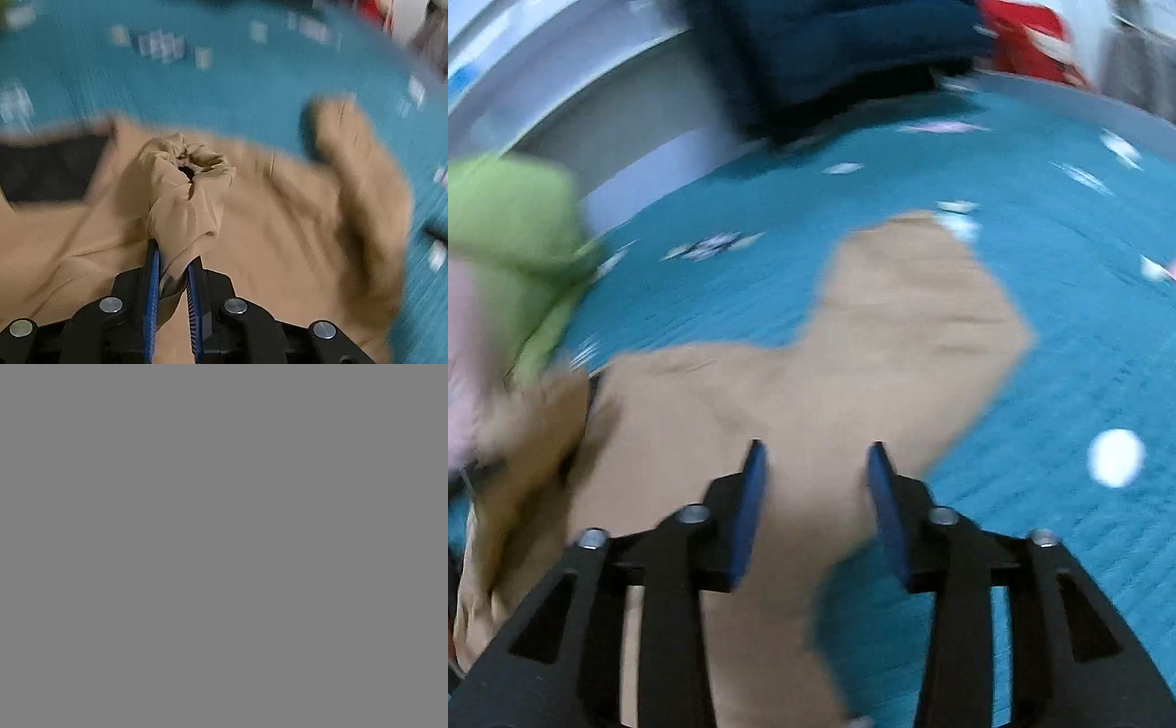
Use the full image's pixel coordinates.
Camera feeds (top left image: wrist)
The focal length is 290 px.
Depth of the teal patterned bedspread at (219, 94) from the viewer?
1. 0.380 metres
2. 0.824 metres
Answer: 1
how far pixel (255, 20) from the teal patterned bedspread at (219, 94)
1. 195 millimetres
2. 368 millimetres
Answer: 2
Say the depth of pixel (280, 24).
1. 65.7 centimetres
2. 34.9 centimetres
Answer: 1
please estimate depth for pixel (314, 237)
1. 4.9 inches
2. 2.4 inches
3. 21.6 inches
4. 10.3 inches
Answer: 4
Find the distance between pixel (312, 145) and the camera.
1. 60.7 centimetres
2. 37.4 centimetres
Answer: 2
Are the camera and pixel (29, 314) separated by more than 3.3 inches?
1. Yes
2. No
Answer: 1
